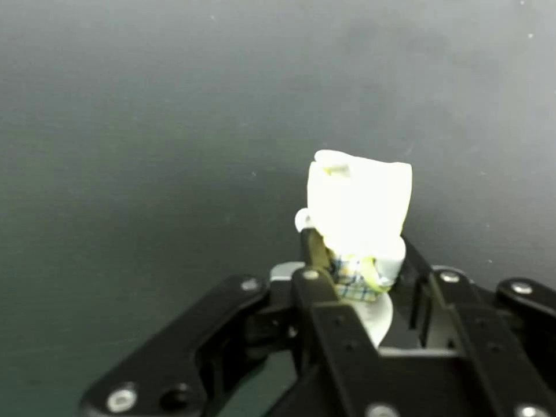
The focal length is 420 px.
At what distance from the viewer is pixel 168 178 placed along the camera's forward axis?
9.01 inches

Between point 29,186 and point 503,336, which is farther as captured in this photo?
point 29,186

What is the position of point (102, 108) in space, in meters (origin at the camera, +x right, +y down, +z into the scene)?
(-0.089, -0.051, 0.217)

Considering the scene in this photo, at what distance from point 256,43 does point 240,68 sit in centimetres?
1.4

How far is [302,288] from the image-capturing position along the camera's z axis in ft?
0.39

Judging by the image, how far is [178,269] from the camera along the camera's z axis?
0.807 feet

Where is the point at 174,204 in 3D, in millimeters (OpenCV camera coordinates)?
(-57, -2, 233)

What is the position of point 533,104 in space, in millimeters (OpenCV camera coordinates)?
(129, -52, 215)

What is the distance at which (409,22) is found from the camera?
0.20 meters

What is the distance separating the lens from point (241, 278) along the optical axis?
0.396 ft

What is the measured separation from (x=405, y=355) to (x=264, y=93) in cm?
15.3

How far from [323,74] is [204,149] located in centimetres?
7.2

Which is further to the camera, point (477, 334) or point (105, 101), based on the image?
point (105, 101)

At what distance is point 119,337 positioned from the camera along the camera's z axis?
262 millimetres

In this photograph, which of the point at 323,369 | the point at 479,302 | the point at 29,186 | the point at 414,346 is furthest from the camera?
the point at 414,346

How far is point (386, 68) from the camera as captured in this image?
0.21m

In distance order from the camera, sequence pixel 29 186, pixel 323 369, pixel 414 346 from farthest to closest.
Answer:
pixel 414 346 > pixel 29 186 > pixel 323 369

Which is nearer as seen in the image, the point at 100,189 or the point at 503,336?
the point at 503,336

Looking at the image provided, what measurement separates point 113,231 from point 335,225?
0.452 ft

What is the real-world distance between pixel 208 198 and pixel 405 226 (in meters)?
0.11

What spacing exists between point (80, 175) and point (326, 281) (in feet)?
0.54

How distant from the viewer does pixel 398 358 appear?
3.71 inches

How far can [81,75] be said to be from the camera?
0.696 ft
